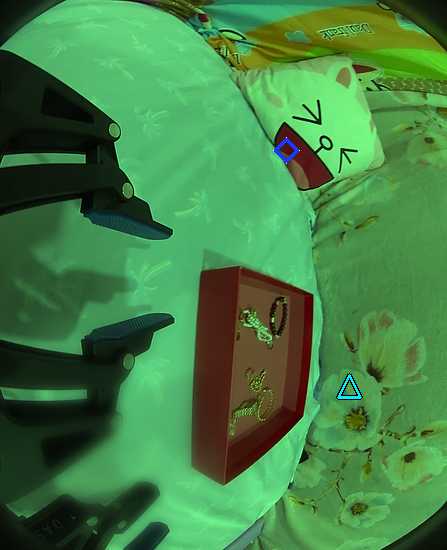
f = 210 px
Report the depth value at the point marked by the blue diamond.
Depth: 39.9 cm.
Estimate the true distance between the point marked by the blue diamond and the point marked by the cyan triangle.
My estimate is 56.3 cm.
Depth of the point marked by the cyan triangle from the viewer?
Depth: 38.2 cm.
